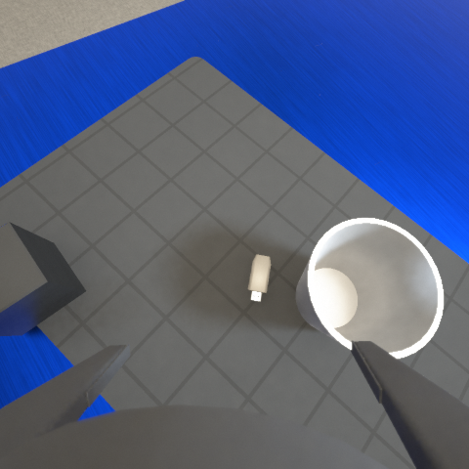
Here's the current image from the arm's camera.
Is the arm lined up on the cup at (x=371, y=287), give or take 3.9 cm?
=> no
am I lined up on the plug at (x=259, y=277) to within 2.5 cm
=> yes
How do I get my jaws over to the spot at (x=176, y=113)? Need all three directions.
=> left by 7.4 cm / up by 13.2 cm / forward by 18.0 cm
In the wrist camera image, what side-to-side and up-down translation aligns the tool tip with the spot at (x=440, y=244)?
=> right by 16.9 cm / up by 1.1 cm
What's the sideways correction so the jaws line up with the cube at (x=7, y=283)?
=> left by 13.8 cm
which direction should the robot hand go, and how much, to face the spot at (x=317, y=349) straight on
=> right by 5.1 cm / down by 5.9 cm
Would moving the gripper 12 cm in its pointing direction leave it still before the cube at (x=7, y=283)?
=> no
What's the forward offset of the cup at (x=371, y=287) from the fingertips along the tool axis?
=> 9.6 cm
